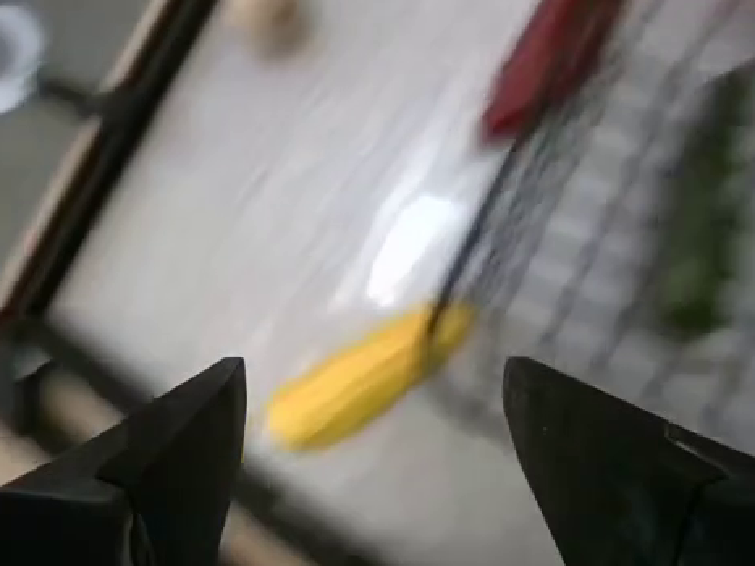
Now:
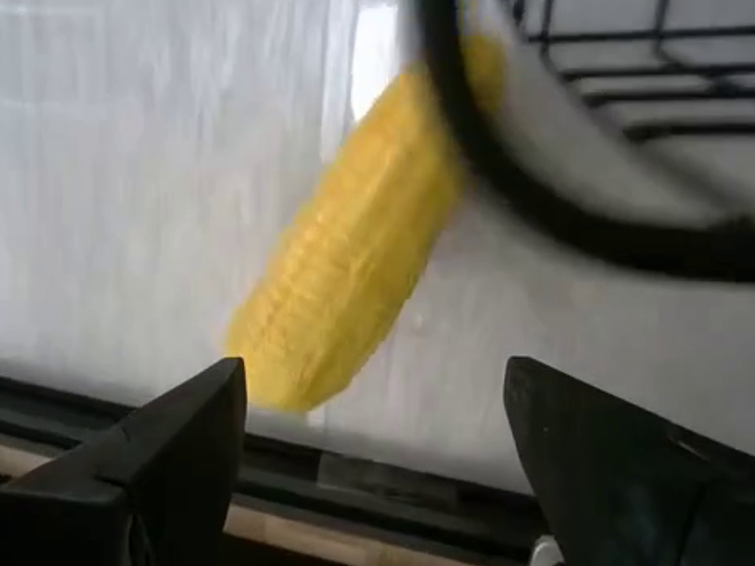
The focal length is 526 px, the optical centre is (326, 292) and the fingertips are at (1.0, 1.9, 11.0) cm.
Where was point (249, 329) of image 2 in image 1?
[290, 394]
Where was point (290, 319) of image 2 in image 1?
[319, 398]
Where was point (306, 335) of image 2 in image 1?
[323, 410]
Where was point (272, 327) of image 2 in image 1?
[309, 397]
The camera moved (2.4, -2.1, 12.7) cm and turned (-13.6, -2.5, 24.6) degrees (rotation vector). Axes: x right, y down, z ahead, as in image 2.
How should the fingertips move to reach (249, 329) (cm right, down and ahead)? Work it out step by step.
Match in image 1: (290, 394)
Lens distortion: small
Without the rotation = (290, 394) rotated by (13.6, 2.5, -24.6) degrees = (332, 272)
Disparity in x = 332 - 249 = 83 px
Pixels from centre = 332 - 326 = 6 px
Depth = (focal length × move right - pixels from centre × move ahead) / disparity = (526 × 2.4 - 6 × 12.7) / 83 = (1262.4 - 76.2) / 83 = 1186.2 / 83 = 14.3 cm
Right of the camera = (x - centre x) × depth / focal length = (249 - 326) × 14.3 / 526 = -2.1 cm
Down from the camera = (y - centre y) × depth / focal length = (329 - 292) × 14.3 / 526 = 1.0 cm
From the fingertips = (right, down, depth) - fingertips = (-2.1, 1.0, 14.3) - (1.0, 1.9, 11.0) = (-3.1, -0.9, 3.3) cm
Would closing now pinch that exact spot? no
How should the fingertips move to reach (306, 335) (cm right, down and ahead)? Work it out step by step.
Match in image 1: (323, 410)
Lens distortion: small
Without the rotation = (323, 410) rotated by (13.6, 2.5, -24.6) degrees = (367, 273)
Disparity in y = 273 - 335 = -62 px
Pixels from centre = 273 - 292 = -19 px
Depth = (focal length × move down - pixels from centre × move ahead) / disparity = (526 × (-2.1) - (-19) × 12.7) / (-62) = (-1104.6 - (-241.3)) / (-62) = -863.3 / (-62) = 13.9 cm
Right of the camera = (x - centre x) × depth / focal length = (306 - 326) × 13.9 / 526 = -0.5 cm
Down from the camera = (y - centre y) × depth / focal length = (335 - 292) × 13.9 / 526 = 1.1 cm
From the fingertips = (right, down, depth) - fingertips = (-0.5, 1.1, 13.9) - (1.0, 1.9, 11.0) = (-1.5, -0.8, 2.9) cm
Would closing now pinch that exact spot? no
